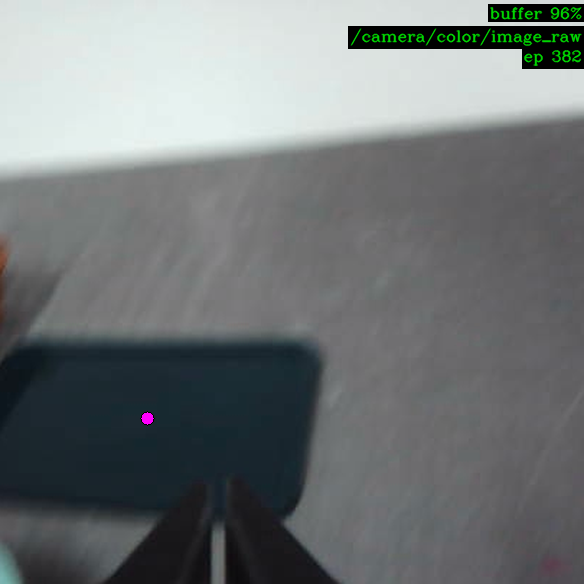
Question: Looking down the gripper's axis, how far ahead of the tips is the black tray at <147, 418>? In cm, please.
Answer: 31.5 cm

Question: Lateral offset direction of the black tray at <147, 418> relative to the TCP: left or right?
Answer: Left

